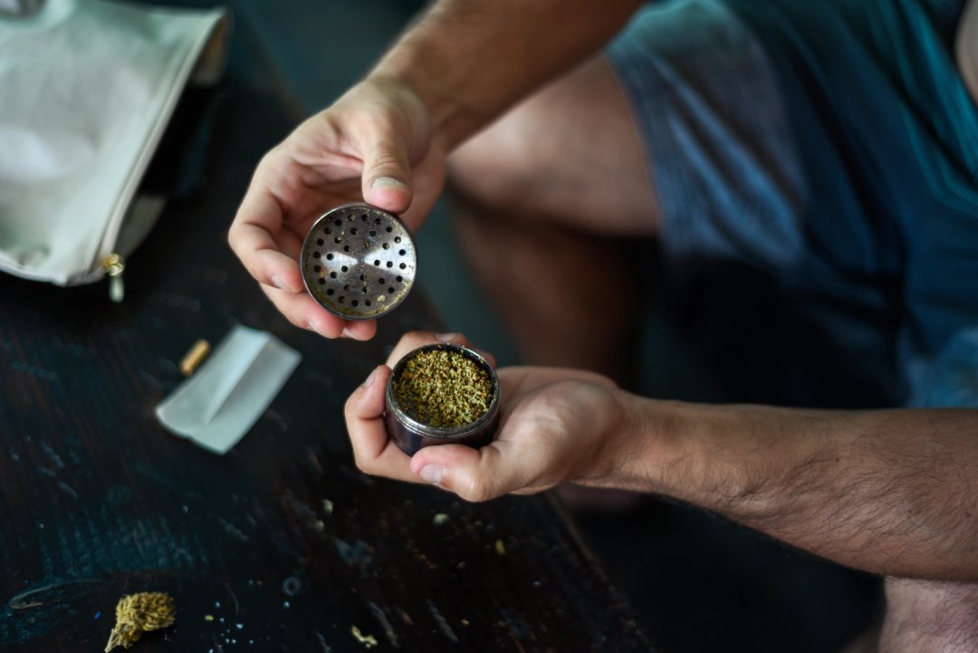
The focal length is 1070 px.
camera-to-grinder lid distance	477mm
gripper opening for the grinder lid	52mm
